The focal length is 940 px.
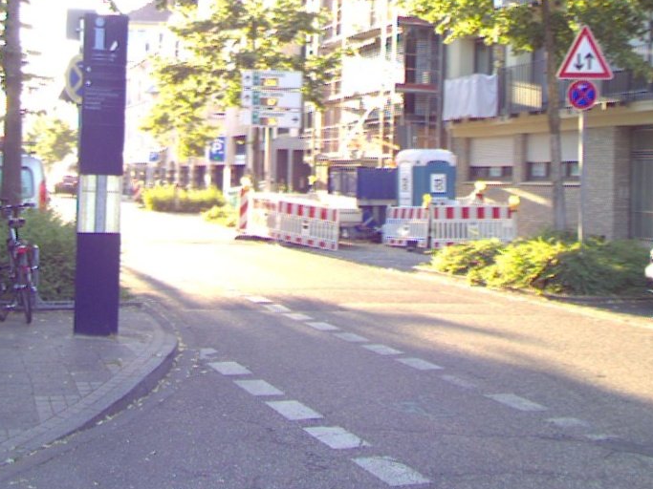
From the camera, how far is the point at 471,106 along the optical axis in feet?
89.2

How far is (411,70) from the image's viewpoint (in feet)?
100

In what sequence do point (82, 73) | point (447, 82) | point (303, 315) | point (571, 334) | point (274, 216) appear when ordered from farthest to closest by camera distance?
point (447, 82), point (274, 216), point (303, 315), point (571, 334), point (82, 73)

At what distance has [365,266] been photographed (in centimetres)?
1629

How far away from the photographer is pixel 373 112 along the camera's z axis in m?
32.5

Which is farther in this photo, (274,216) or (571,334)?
(274,216)

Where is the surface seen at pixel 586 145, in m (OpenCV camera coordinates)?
(6.30, -2.37, 23.85)

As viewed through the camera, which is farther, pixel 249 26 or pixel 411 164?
pixel 249 26

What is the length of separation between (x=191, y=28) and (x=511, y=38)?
1635 centimetres

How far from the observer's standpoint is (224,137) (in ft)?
171

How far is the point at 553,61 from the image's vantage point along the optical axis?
13.4m

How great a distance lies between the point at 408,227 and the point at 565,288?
9.50 meters

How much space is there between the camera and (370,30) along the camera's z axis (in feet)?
107

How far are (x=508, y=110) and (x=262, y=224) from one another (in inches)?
303

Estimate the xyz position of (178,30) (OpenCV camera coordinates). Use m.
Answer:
(-4.79, -6.68, 29.76)

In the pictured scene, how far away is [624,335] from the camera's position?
10.0 m

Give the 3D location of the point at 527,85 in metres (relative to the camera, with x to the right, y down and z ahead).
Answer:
(5.49, -4.25, 26.52)

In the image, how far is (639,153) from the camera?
75.2 feet

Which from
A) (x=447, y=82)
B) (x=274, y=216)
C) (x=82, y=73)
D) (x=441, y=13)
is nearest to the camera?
(x=82, y=73)

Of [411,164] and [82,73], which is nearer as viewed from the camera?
[82,73]

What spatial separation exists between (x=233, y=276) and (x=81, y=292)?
17.9ft

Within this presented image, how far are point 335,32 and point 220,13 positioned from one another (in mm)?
5406

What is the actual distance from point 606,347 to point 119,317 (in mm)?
4725
